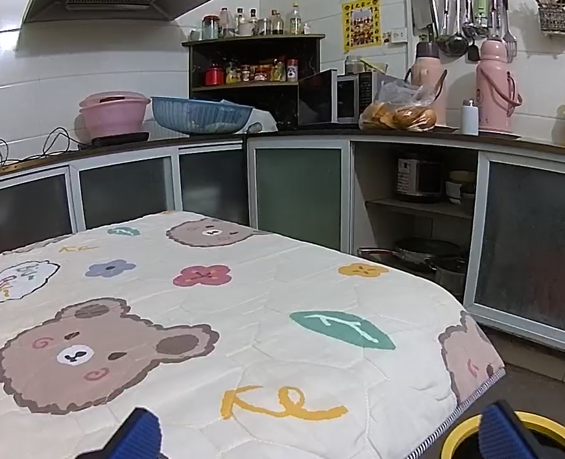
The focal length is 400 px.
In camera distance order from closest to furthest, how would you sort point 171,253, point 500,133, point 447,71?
point 171,253 → point 500,133 → point 447,71

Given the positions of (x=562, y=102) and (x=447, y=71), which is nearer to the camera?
(x=562, y=102)

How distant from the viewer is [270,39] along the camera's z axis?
2278mm

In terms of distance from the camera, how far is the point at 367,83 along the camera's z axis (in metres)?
1.694

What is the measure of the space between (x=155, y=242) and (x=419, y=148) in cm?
131.9

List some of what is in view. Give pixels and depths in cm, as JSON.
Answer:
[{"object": "table", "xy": [255, 351], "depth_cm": 32.5}]

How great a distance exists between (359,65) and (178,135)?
0.937 m

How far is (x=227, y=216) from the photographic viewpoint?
80.02 inches

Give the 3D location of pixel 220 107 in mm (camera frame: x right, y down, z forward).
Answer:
(-298, -581, 1820)

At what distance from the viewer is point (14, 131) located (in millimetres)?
1652

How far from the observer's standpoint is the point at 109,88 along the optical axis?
1994 millimetres

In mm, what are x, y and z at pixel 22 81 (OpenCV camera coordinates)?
(-1343, -824, 1644)

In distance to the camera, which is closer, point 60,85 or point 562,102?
point 562,102

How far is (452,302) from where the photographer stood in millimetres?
472

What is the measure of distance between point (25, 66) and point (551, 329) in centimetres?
258.6

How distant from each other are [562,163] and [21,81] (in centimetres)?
233.5

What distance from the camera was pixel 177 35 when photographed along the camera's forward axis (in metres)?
2.221

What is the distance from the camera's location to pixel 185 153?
1.789m
